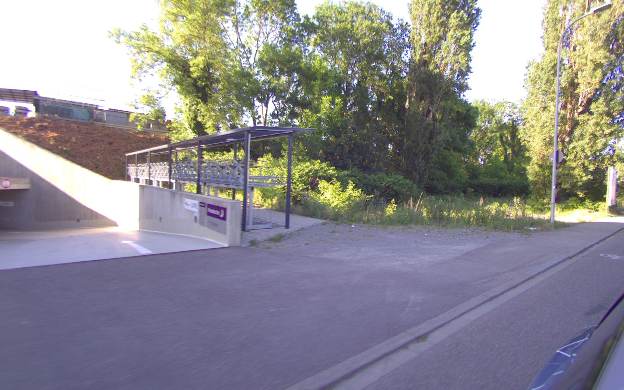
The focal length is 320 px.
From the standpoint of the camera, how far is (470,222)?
48.8 feet

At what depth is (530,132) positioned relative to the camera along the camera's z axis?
2665cm

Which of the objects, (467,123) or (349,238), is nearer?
(349,238)

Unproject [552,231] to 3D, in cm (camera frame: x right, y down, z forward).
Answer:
(901, 143, 1190)

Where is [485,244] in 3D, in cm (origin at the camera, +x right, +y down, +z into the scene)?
(476, 139, 864)

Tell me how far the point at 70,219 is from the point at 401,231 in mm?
21854

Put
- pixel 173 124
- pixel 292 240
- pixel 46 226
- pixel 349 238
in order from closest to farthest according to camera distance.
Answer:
1. pixel 292 240
2. pixel 349 238
3. pixel 46 226
4. pixel 173 124

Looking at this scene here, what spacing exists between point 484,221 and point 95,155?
99.3 ft

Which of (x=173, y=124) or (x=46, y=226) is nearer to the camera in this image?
(x=46, y=226)

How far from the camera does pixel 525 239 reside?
9.87 meters

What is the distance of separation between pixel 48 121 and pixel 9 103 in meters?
3.96

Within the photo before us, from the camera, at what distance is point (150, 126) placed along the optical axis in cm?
3653

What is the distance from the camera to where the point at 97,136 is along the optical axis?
30.3 metres

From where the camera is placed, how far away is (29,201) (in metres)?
22.0

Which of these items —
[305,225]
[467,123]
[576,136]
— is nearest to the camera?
[305,225]

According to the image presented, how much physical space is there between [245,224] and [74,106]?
114 feet

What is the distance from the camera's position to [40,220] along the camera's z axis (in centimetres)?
2185

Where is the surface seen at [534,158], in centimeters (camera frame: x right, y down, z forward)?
(2043, -288, 2905)

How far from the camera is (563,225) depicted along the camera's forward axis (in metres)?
14.1

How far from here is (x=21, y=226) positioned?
2205 centimetres

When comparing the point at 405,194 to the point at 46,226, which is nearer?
the point at 46,226

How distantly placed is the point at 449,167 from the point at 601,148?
24.7 m

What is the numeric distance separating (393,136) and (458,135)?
1214cm
